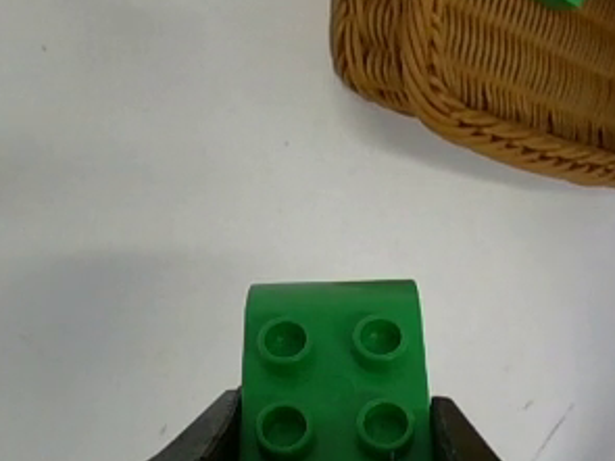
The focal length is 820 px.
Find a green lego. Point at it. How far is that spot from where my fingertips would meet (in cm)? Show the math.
Where the fingertips would meet: at (339, 409), depth ≈ 14.9 cm
Green lego: at (334, 370), depth ≈ 14.2 cm
Forward = object depth − fingertip depth = 14.2 − 14.9 = -0.7 cm
Right of the fingertips ≈ -0.1 cm
Down from the fingertips ≈ -0.8 cm
Straight-line distance = √(forward² + right² + down²) = √((-0.7)² + (-0.1)² + (-0.8)²) = 1.1 cm
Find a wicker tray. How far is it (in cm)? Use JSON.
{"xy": [428, 57], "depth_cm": 31.8}
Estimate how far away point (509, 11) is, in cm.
42.1
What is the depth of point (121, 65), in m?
0.30
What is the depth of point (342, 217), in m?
0.39
